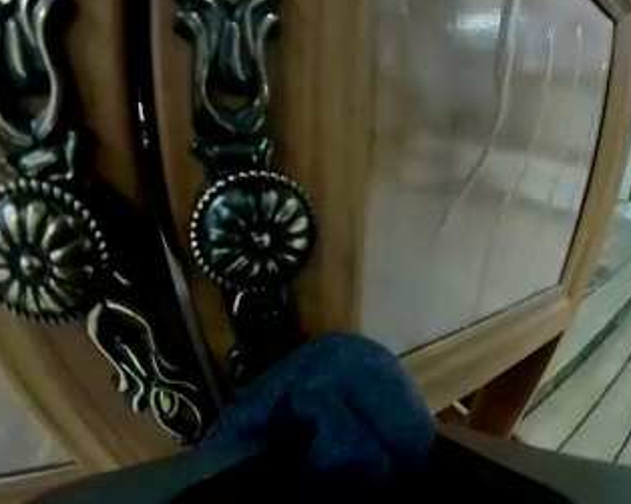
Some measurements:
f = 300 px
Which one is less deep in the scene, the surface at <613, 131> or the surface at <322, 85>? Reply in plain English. Comparing the surface at <613, 131> with the surface at <322, 85>, the nearer to the camera is the surface at <322, 85>.
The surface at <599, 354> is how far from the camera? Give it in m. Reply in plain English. The estimated depth of the surface at <599, 354> from the camera is 0.490 m.
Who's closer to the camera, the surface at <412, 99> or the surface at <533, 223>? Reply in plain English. Comparing the surface at <412, 99> and the surface at <533, 223>, the smaller distance from the camera belongs to the surface at <412, 99>.
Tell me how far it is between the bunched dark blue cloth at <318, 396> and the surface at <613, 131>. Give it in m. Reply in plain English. In the real scene, the bunched dark blue cloth at <318, 396> and the surface at <613, 131> are separated by 0.225 m, point to point.
